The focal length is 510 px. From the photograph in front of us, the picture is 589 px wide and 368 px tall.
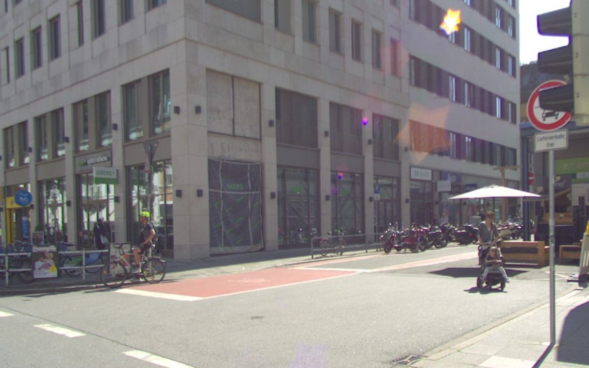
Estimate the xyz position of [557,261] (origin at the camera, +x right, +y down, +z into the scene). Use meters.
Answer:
(8.38, 2.38, 15.99)

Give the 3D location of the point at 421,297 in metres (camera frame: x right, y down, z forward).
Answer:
(2.56, 2.22, 10.15)

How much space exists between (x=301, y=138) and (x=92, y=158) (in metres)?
10.4

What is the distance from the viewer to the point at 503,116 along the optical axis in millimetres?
49057

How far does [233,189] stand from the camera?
74.7 feet

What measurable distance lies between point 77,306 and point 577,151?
793 inches

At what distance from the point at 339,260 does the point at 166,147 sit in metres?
8.58

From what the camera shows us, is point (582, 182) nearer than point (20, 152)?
Yes

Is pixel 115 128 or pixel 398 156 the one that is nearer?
pixel 115 128

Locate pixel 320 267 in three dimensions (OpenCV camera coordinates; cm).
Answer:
(91, 276, 1732)

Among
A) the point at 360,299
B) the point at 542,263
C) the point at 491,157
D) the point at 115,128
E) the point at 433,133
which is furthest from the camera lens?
the point at 491,157

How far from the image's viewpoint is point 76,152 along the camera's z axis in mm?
27811

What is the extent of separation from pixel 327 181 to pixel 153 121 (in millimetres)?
9349

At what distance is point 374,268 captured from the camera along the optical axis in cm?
1595

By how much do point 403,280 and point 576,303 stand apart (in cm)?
485

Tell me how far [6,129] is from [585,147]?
111ft

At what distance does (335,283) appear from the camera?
1268 cm

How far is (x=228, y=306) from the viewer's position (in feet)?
31.8

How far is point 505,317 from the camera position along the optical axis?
310 inches

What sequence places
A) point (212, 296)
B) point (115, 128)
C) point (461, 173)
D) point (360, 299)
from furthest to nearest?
point (461, 173), point (115, 128), point (212, 296), point (360, 299)

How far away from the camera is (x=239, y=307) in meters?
9.55

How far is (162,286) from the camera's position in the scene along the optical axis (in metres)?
13.6

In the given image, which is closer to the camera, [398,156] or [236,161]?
[236,161]
